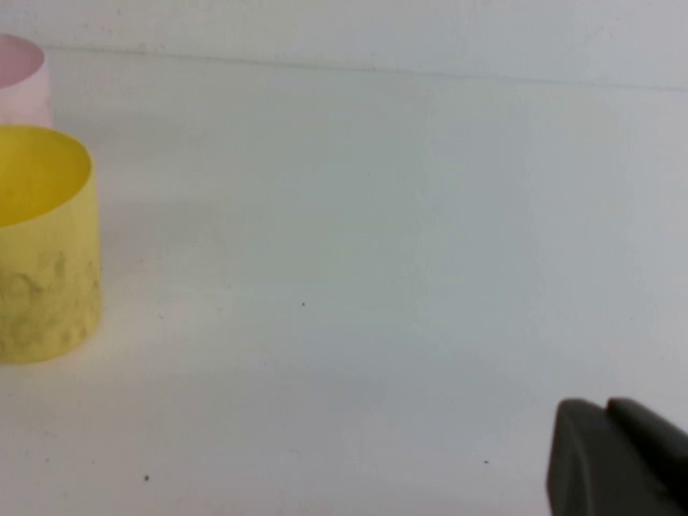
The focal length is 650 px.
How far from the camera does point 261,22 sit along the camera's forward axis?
0.541m

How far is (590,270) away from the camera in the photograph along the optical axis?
1.264ft

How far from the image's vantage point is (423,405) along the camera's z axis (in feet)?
0.981

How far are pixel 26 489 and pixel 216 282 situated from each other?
0.444ft

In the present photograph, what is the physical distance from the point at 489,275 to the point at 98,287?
0.209m

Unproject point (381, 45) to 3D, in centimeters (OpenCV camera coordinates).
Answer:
(3.3, -19.3, 55.8)

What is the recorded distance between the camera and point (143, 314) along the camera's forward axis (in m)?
0.326

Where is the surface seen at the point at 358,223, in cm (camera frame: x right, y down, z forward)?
(1.0, -3.0, 40.0)

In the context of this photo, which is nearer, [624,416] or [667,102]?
[624,416]

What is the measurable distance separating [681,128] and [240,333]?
413mm

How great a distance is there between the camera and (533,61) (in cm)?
57.4

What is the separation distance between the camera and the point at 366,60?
566 millimetres

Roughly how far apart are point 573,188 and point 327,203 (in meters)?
0.173

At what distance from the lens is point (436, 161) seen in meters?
0.463

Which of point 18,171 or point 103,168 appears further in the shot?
point 103,168

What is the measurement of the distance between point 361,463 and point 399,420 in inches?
1.13

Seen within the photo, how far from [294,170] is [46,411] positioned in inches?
8.85

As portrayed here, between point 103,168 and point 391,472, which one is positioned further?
point 103,168

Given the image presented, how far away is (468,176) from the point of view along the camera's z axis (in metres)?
0.451

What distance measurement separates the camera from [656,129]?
52.6cm

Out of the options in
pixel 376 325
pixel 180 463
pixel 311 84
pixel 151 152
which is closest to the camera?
pixel 180 463

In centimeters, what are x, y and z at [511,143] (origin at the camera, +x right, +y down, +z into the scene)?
(12.7, -9.6, 49.1)

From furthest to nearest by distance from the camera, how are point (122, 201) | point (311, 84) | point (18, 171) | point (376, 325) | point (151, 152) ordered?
point (311, 84), point (151, 152), point (122, 201), point (376, 325), point (18, 171)
